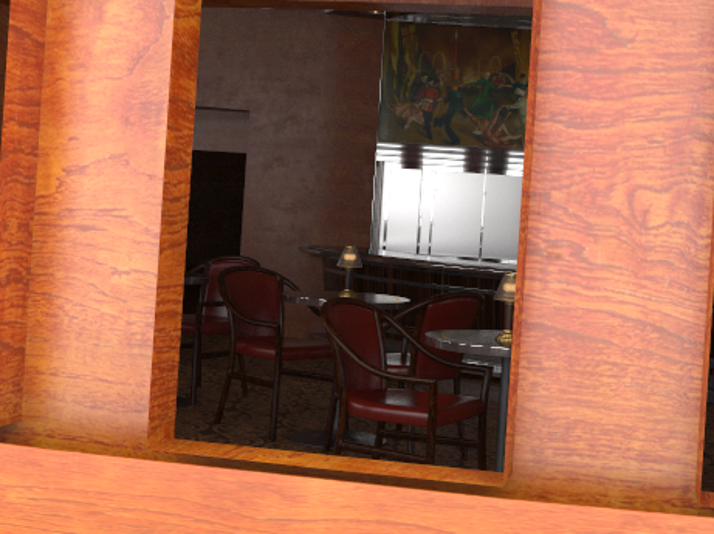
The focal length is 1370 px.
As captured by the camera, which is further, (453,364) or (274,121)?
(274,121)

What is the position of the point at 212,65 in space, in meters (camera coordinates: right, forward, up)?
(-1.53, 14.64, 2.15)

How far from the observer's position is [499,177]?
1517cm

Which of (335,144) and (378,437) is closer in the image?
(378,437)

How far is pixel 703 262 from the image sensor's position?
10.1 ft

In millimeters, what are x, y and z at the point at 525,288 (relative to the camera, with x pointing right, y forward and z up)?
(391, 3167, -50)

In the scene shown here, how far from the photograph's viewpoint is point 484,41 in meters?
14.9

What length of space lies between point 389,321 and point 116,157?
246 centimetres

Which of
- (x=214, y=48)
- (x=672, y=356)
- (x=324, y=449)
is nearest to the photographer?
(x=672, y=356)

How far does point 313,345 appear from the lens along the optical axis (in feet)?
23.0

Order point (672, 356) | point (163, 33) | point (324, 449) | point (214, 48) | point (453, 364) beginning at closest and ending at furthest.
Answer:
1. point (672, 356)
2. point (163, 33)
3. point (453, 364)
4. point (324, 449)
5. point (214, 48)

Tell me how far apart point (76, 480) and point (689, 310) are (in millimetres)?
1461

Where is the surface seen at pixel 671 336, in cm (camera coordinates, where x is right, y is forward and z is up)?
(72, 310, -16)

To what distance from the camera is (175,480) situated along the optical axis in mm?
3174

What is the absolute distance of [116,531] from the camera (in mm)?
3214

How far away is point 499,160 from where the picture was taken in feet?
49.0

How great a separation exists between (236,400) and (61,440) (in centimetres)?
455

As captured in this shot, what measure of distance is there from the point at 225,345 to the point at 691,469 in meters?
11.2

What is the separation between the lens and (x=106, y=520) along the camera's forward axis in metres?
3.22

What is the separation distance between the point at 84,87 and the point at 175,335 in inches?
26.1

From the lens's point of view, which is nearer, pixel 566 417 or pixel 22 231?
pixel 566 417

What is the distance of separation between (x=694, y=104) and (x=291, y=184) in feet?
39.0

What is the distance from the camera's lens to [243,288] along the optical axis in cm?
731
